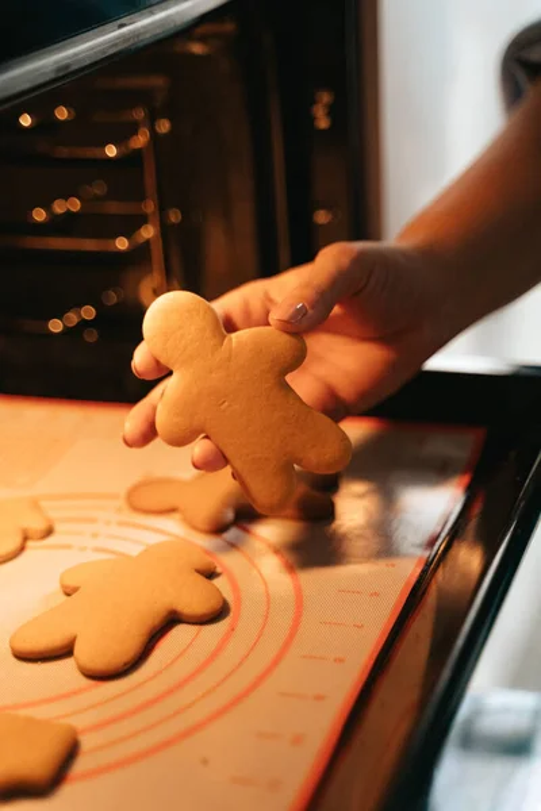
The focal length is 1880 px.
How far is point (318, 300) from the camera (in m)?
0.842
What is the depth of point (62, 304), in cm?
113.7
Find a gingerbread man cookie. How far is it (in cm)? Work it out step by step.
Pixel: (238, 398)
Endpoints: (154, 303), (311, 471)
Size in pixels = sqrt((311 - 154)^2 + (471 - 303)^2) = 230 px
Real size: about 10.2 cm
Depth = focal length * real size / size in pixels = 1880 * 10.2 / 230 = 83.4 cm
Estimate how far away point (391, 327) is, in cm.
93.3
